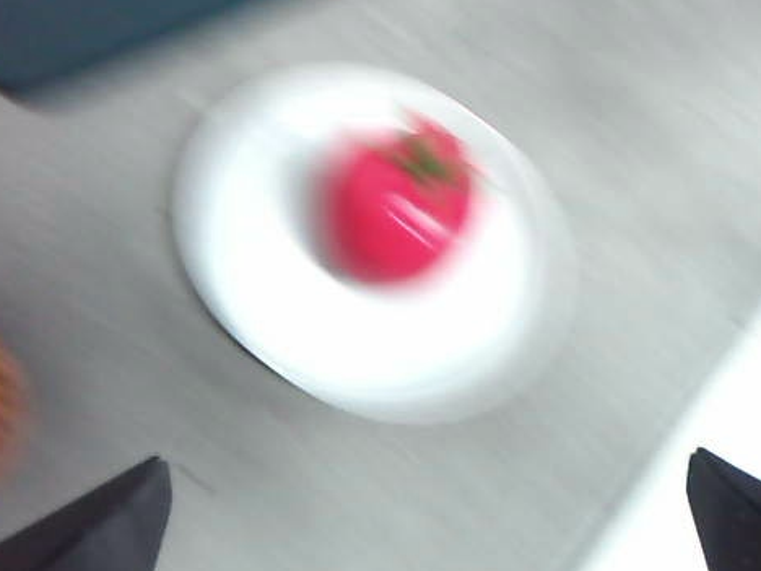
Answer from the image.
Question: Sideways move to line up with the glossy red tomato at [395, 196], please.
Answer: left by 1.7 centimeters

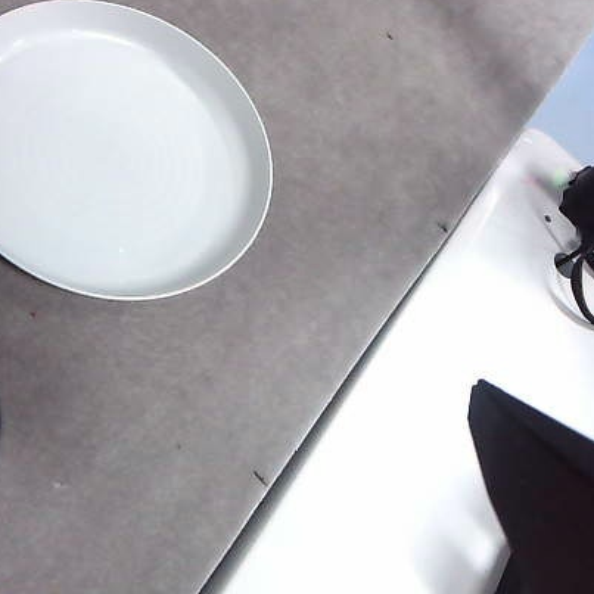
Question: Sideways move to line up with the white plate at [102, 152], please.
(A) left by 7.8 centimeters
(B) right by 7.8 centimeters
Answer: A

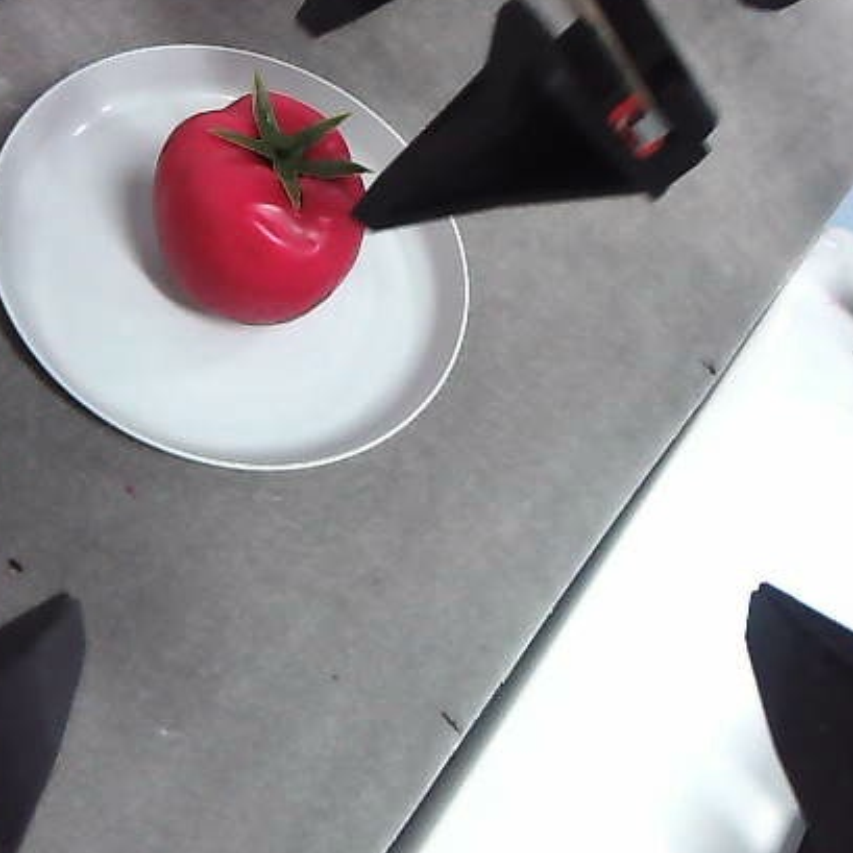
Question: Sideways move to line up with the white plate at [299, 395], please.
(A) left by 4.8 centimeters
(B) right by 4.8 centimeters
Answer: A

